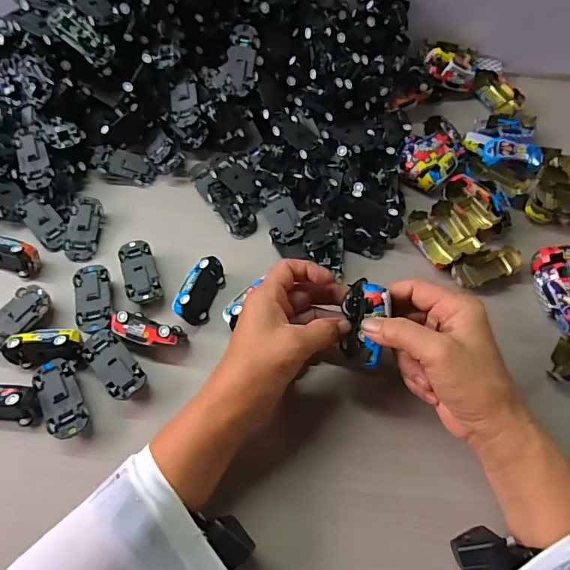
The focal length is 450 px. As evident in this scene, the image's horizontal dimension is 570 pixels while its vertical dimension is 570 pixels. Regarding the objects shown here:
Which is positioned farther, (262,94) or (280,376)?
(262,94)

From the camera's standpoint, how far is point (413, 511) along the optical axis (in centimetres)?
32.7

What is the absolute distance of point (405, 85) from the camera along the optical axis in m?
0.487

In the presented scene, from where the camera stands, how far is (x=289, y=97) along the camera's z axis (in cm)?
46.5

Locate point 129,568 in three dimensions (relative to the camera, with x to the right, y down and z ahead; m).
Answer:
(-0.090, 0.164, 0.260)

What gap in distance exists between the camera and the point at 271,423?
35.7 centimetres

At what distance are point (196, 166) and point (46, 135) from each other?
0.144 meters

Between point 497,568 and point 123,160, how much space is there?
0.461 metres

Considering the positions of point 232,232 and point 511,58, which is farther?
point 511,58

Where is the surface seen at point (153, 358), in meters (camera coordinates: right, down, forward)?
(-0.110, 0.062, 0.377)

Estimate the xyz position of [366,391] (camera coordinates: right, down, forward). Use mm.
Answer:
(66, 86, 366)

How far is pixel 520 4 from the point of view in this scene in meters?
0.544

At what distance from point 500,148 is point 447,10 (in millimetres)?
277

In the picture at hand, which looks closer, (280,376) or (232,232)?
(280,376)

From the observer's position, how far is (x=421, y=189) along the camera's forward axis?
1.520 feet

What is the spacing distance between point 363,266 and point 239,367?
0.178m

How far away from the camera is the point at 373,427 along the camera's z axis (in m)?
0.356

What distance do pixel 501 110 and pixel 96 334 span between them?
1.584 ft

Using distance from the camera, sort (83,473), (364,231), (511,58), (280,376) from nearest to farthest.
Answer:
(280,376), (83,473), (364,231), (511,58)

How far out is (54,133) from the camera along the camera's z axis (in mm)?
435

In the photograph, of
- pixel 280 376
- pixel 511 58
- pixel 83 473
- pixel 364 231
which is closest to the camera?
pixel 280 376

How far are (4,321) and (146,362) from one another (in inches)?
4.78

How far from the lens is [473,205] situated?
1.489 ft
